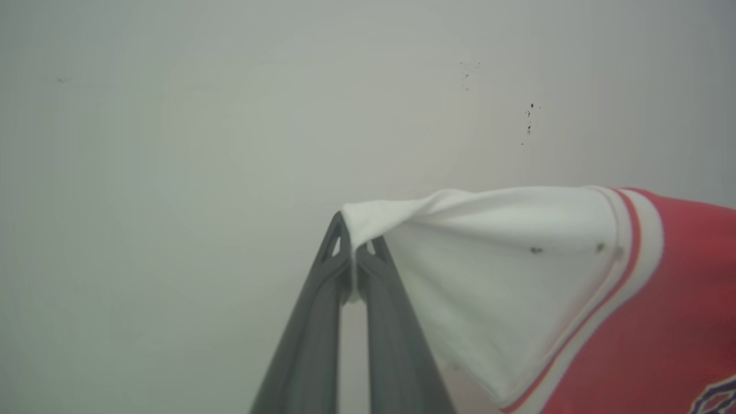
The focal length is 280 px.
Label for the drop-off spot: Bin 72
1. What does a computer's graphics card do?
It processes and produces the images that are shown on the screen.
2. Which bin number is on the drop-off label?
The label says bin 72.
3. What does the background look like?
It is a plain, pale grey surface with a few small dark marks on it.
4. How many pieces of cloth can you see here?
Just one
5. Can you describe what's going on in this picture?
A dark grey two-fingered gripper is pinching the tip of a piece of fabric. The fabric is white near the gripper and red farther away, with striped trim in between. Behind it is a mostly empty pale surface.
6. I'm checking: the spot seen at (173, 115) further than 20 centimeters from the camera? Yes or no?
Yes
